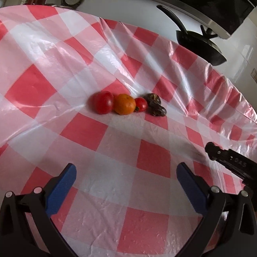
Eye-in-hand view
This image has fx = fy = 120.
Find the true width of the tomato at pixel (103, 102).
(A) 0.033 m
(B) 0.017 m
A

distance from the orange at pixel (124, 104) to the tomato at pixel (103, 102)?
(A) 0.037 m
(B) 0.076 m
A

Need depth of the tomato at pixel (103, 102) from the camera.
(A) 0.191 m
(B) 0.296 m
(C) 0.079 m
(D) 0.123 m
A

